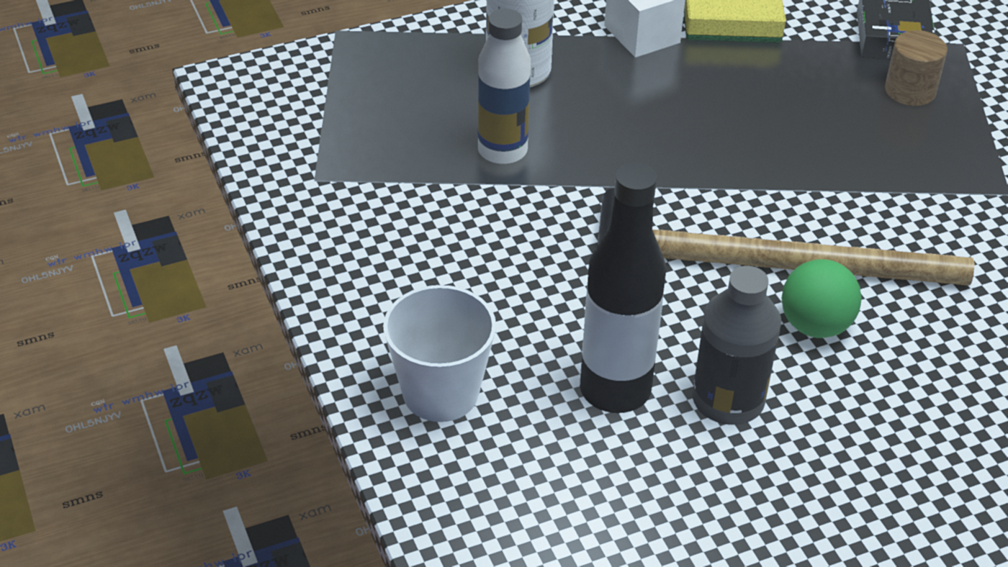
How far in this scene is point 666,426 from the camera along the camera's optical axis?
1.33 meters

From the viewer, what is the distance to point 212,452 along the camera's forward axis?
2170 mm

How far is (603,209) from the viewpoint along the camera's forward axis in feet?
4.85

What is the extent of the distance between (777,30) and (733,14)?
0.160ft

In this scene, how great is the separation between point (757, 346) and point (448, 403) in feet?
0.81

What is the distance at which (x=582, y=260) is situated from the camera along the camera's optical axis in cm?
146.2

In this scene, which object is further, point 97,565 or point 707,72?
point 97,565

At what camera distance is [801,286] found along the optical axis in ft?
4.47

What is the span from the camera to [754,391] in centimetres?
130.3

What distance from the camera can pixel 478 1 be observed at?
1741 mm

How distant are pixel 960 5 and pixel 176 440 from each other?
44.94 inches

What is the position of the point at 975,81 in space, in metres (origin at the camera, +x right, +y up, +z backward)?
(0.478, 0.205, -1.657)

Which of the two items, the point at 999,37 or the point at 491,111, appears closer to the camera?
the point at 491,111

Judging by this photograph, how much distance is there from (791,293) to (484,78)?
34.6cm

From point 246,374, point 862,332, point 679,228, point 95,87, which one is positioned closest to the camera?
point 862,332

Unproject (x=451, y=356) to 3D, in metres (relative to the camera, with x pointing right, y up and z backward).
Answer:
(-0.043, -0.061, -1.358)

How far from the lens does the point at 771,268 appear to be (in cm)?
145.9
